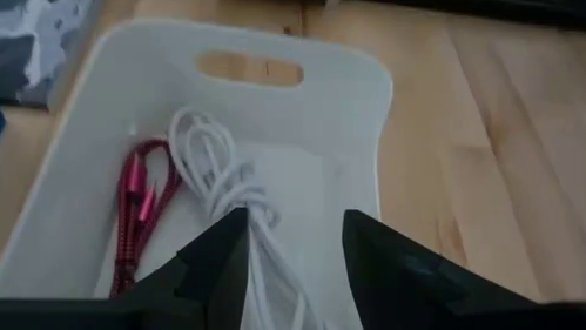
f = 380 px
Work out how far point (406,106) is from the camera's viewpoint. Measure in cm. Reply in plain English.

Roughly 29.6 centimeters.

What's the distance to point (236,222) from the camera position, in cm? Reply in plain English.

9.3 centimeters.

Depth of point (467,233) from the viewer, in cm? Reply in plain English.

Approximately 24.4 centimeters.

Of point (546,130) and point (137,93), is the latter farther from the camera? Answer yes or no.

no

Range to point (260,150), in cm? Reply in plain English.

Looks like 24.0 centimeters.

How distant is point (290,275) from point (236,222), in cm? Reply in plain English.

Best guess: 11.2 centimeters.

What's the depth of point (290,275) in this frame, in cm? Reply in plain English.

The camera is 19.6 centimeters from point (290,275).

